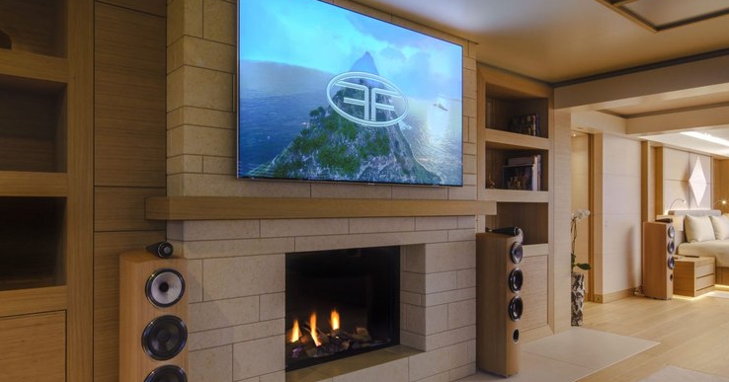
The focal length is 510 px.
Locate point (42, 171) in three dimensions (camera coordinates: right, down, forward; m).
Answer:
(-1.59, -0.10, 2.43)

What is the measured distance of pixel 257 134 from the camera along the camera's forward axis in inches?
101

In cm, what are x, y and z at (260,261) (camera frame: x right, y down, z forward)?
(-55, 37, 261)

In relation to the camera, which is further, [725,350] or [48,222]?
[725,350]

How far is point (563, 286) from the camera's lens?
199 inches

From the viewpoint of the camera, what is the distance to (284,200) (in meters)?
2.61

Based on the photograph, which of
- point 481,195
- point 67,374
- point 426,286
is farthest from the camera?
point 481,195

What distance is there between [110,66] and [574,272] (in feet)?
15.9

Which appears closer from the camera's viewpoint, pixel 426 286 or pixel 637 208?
pixel 426 286

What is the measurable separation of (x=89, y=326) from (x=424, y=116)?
2.33 metres

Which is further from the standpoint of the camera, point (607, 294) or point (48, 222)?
point (607, 294)

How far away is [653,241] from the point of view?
23.0 ft

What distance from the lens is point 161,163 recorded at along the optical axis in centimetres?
252

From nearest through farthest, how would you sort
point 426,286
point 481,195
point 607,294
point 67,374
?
1. point 67,374
2. point 426,286
3. point 481,195
4. point 607,294

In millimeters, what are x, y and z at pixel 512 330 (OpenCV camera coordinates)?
(1056, 1004, 3663)

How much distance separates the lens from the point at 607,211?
6.58m

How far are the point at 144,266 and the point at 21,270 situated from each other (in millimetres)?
839

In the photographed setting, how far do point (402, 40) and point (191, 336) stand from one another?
7.20 feet

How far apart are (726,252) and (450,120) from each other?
6.36 metres

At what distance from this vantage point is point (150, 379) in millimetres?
2021

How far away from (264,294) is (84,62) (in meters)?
1.41

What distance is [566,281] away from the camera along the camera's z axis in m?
5.08

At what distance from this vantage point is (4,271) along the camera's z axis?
2311mm
